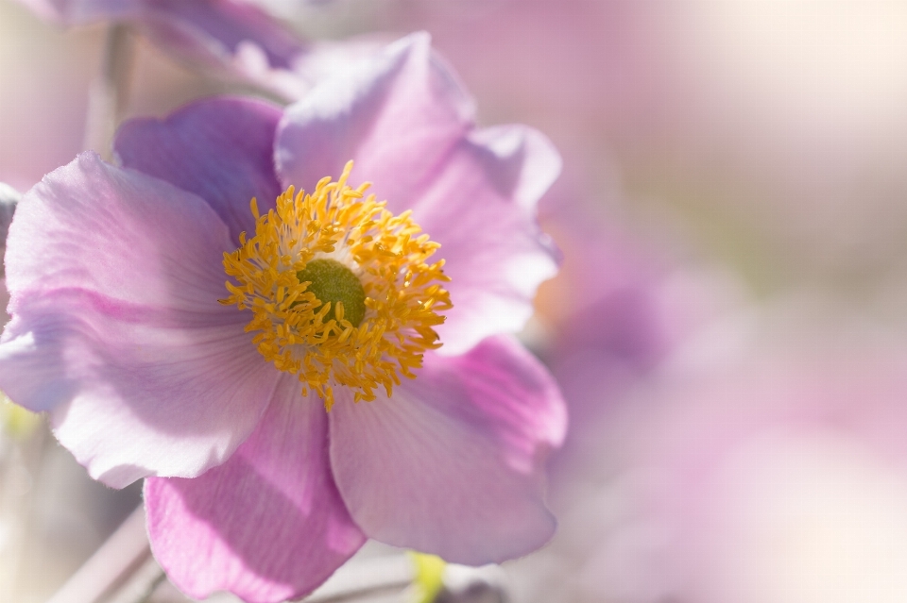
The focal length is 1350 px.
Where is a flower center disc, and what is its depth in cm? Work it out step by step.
Pixel: (339, 290)
Edges: (250, 205), (420, 365)
Span in the image = √((420 - 250)² + (365 - 205)²) = 233 px
Real span ≈ 2.1 cm
Depth = focal length · real span / span in the image = 1350 · 2.1 / 233 = 12.2 cm
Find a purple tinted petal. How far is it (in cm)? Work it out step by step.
Pixel: (454, 455)
Edges: (347, 506), (562, 402)
Span in the image = √((562 - 347)² + (506 - 402)²) = 239 px
Real span ≈ 2.2 cm
Depth = focal length · real span / span in the image = 1350 · 2.2 / 239 = 12.4 cm
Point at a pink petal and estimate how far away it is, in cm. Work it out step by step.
Pixel: (436, 178)
Edges: (339, 76), (538, 286)
Span in the image = √((538 - 339)² + (286 - 76)²) = 289 px
Real span ≈ 2.8 cm
Depth = focal length · real span / span in the image = 1350 · 2.8 / 289 = 13.1 cm
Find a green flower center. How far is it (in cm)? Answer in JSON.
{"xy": [334, 289], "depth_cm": 12.5}
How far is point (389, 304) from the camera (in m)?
0.124
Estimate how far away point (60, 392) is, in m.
0.103
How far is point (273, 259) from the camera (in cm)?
11.9
